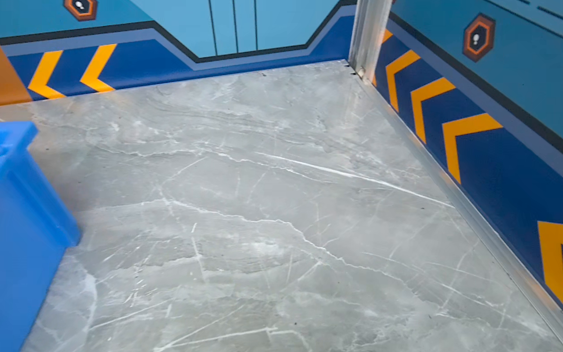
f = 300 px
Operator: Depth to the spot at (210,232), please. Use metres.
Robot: It's 0.306 metres away.
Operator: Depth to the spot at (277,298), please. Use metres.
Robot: It's 0.260 metres away.
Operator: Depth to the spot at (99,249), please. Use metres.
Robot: It's 0.289 metres away.
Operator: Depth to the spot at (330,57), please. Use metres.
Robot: It's 0.606 metres away.
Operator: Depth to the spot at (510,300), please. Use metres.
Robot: It's 0.265 metres away.
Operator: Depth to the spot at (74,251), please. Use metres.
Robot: It's 0.286 metres away.
